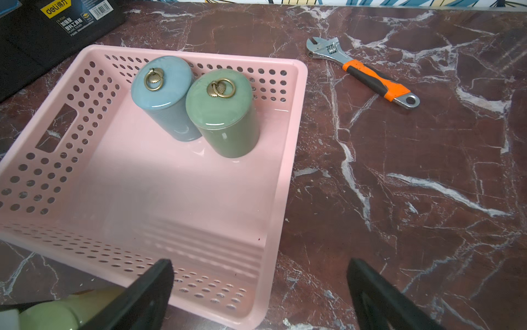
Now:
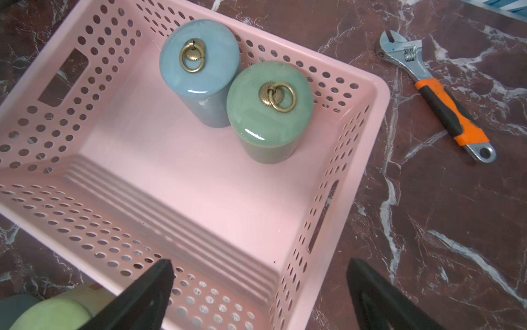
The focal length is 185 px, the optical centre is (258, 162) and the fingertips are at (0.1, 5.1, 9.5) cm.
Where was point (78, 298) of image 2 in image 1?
[68, 304]
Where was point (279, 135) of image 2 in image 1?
[229, 116]
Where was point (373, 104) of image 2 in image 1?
[297, 79]
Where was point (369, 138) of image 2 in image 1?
[298, 104]
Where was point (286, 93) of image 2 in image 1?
[226, 84]
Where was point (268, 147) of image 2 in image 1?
[223, 128]
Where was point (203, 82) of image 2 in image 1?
[165, 96]
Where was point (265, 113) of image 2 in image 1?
[215, 103]
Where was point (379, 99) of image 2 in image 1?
[300, 74]
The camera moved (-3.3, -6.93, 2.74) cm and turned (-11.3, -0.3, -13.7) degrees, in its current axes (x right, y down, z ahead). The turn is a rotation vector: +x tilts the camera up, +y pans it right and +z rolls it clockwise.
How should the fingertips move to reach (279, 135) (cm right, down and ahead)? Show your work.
In image 1: (229, 116)
Lens distortion: small
Without the rotation = (229, 116) rotated by (11.3, 0.3, 13.7) degrees = (245, 69)
Disparity in y = 69 - 135 = -66 px
Pixels from centre = 69 - 162 = -93 px
Depth = (focal length * move down - pixels from centre * move ahead) / disparity = (185 * (-6.93) - (-93) * 2.74) / (-66) = (-1282.05 - (-254.82)) / (-66) = -1027.23 / (-66) = 15.6 cm
Right of the camera ~ 1.7 cm
Down from the camera ~ -2.1 cm
Offset = (right, down, depth) - fingertips = (1.7, -2.1, 15.6) - (0.1, 5.1, 9.5) = (1.6, -7.2, 6.1) cm
Between the fingers? no
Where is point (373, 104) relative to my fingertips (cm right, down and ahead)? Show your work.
In image 1: (297, 79)
Lens distortion: small
Without the rotation = (297, 79) rotated by (11.3, 0.3, 13.7) degrees = (328, 44)
Disparity in y = 44 - 104 = -60 px
Pixels from centre = 44 - 162 = -118 px
Depth = (focal length * move down - pixels from centre * move ahead) / disparity = (185 * (-6.93) - (-118) * 2.74) / (-60) = (-1282.05 - (-323.32)) / (-60) = -958.73 / (-60) = 16.0 cm
Right of the camera ~ 10.0 cm
Down from the camera ~ -4.6 cm
Offset = (right, down, depth) - fingertips = (10.0, -4.6, 16.0) - (0.1, 5.1, 9.5) = (9.9, -9.7, 6.5) cm
Between the fingers? no
